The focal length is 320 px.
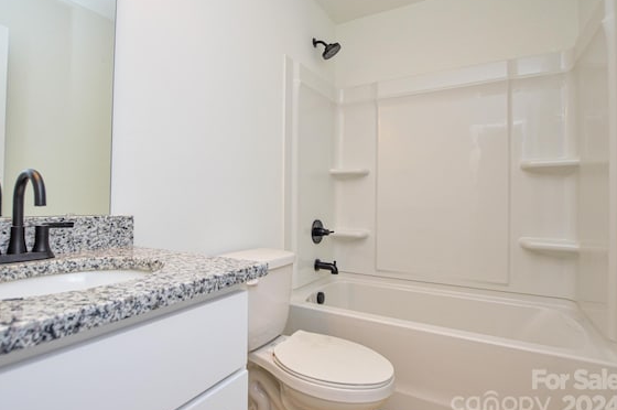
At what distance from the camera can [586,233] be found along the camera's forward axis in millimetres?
1708

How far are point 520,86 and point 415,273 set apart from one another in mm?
1342

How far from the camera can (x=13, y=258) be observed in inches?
27.7

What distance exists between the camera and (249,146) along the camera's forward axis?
5.43ft

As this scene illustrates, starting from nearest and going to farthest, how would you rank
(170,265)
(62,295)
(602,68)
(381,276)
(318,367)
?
(62,295), (170,265), (318,367), (602,68), (381,276)

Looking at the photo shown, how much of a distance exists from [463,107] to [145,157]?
1.95 meters

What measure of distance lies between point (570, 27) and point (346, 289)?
2.10 m

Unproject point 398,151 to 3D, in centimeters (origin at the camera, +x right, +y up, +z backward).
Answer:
(64, 39, -234)

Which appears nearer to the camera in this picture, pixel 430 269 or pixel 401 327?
pixel 401 327

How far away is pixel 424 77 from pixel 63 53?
2.06m

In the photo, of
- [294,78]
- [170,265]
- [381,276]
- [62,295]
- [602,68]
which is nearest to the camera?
[62,295]

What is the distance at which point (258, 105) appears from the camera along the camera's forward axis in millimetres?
1722

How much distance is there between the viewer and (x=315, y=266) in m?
2.21

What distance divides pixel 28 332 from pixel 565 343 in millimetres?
2148

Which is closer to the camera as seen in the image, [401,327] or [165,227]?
[165,227]

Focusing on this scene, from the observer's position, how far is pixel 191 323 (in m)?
0.58

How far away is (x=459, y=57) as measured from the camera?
2.18m

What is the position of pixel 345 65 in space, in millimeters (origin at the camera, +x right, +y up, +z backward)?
(287, 1105, -2547)

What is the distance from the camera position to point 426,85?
223 cm

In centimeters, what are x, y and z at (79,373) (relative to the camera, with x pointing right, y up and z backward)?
(-31, -23, -42)

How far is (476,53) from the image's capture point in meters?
2.14

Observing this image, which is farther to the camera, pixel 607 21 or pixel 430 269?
pixel 430 269

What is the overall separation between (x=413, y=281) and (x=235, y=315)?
6.00ft
